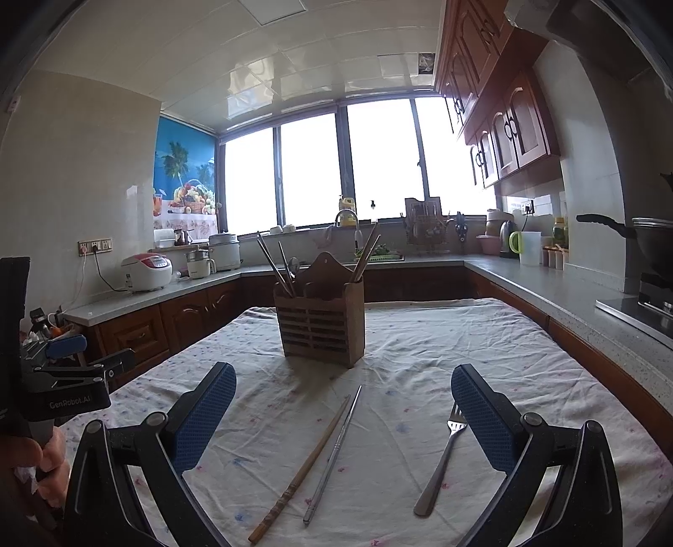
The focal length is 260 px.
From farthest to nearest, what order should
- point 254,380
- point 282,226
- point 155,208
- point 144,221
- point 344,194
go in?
point 282,226 > point 344,194 > point 155,208 > point 144,221 > point 254,380

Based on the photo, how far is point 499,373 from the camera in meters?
0.319

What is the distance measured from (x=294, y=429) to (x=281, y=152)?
2498 millimetres

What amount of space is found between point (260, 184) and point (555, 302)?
2486mm

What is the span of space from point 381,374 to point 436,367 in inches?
3.46

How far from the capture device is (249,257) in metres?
2.255

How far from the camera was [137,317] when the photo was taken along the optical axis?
0.867 meters

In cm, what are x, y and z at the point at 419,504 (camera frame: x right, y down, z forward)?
(6.2, 17.3, 14.7)

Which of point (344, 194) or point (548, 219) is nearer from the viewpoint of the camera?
point (548, 219)

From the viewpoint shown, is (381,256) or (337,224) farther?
(337,224)

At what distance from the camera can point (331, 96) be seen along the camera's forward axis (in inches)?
74.92

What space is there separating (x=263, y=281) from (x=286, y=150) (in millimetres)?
1395

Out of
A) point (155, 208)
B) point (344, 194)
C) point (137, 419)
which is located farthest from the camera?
point (344, 194)

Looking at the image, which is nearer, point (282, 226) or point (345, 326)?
point (345, 326)

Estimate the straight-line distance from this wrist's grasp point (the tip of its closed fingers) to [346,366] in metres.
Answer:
0.297

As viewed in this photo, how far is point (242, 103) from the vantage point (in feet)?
5.782

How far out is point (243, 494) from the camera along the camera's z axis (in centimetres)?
16.4

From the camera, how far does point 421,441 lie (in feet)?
0.741

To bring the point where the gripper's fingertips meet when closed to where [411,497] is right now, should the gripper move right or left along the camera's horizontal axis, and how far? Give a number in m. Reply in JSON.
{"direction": "right", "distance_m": 0.056}

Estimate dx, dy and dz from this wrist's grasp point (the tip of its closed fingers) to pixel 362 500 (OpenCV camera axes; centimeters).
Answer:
(1.6, 13.8, 3.2)

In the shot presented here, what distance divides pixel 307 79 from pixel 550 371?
229.0 centimetres

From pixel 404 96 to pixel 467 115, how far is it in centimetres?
91.5

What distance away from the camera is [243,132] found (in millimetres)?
2183

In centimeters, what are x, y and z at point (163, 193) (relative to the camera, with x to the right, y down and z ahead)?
(-143.9, -76.7, 162.5)

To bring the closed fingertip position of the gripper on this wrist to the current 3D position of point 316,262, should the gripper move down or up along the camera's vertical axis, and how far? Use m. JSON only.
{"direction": "up", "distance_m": 0.084}

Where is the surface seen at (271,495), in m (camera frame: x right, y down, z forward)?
(-0.062, 0.180, 0.166)

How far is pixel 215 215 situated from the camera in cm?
232.1
